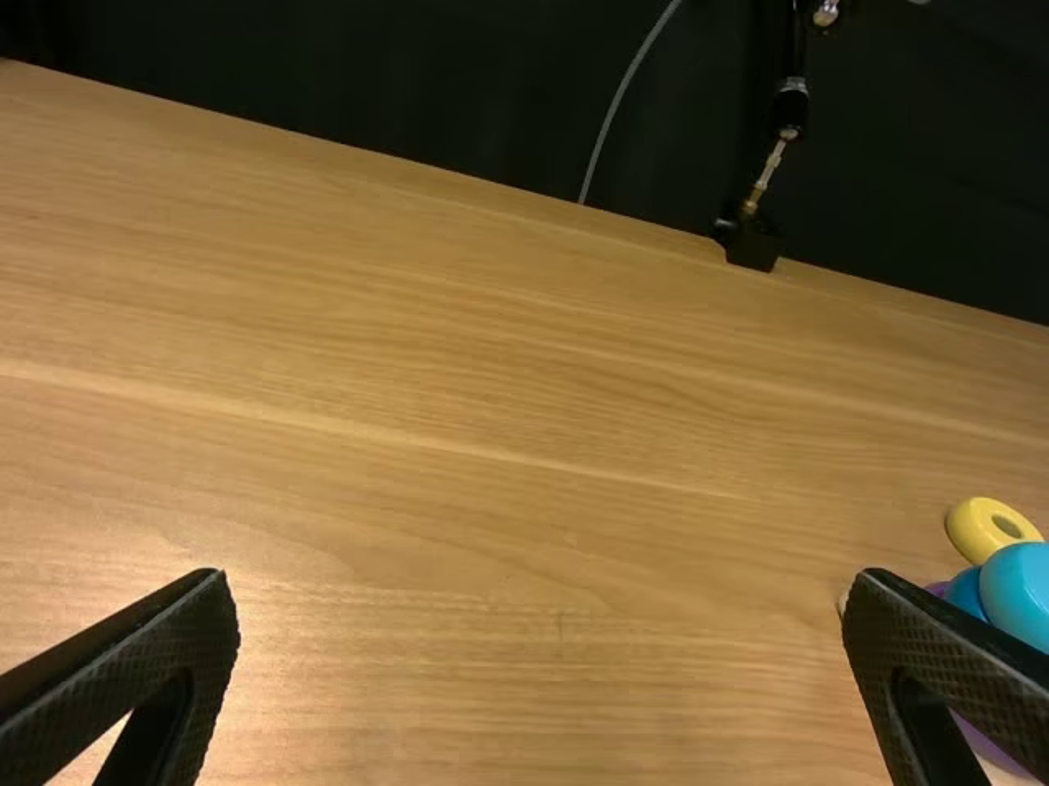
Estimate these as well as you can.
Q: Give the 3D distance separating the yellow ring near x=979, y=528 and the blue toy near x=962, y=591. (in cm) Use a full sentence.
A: Measured in 3D, the distance from the yellow ring near x=979, y=528 to the blue toy near x=962, y=591 is 12.7cm.
